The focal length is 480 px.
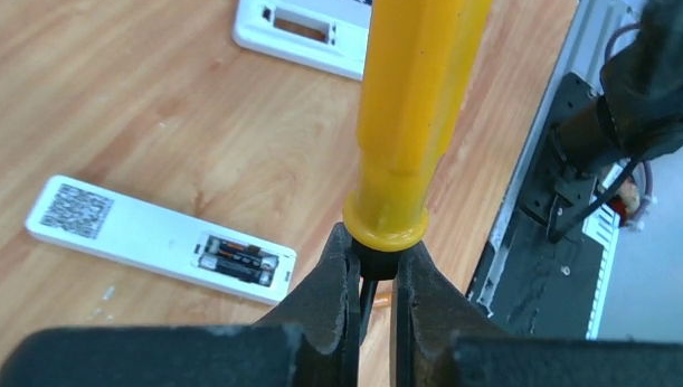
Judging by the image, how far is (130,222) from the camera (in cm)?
29.2

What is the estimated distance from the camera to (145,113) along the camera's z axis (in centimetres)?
33.9

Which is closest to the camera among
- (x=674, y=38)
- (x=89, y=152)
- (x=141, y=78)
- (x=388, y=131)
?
(x=674, y=38)

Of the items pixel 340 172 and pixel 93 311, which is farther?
pixel 340 172

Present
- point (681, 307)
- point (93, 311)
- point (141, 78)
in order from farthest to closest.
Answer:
point (681, 307) > point (141, 78) > point (93, 311)

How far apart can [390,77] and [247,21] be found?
0.329 metres

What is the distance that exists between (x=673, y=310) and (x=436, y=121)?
0.511 m

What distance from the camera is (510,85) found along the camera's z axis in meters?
0.487

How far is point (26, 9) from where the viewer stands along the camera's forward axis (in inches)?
13.11

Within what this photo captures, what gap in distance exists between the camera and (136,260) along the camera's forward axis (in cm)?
28.7

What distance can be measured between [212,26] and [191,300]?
20.9 cm

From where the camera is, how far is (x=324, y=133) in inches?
15.14

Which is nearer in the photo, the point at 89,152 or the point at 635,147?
the point at 89,152

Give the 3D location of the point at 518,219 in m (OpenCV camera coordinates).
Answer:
(0.160, 0.024, 0.426)

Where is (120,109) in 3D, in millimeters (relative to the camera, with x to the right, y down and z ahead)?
(-147, -57, 334)

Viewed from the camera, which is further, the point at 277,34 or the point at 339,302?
the point at 277,34

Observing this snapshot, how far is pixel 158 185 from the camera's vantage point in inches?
12.82

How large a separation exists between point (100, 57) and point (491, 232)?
0.329 m

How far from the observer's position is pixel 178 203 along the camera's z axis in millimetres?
326

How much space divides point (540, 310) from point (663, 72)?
37.4cm

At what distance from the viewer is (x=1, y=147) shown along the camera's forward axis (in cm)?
30.1

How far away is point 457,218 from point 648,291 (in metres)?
0.223

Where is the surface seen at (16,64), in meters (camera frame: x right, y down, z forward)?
(-0.205, -0.082, 0.319)
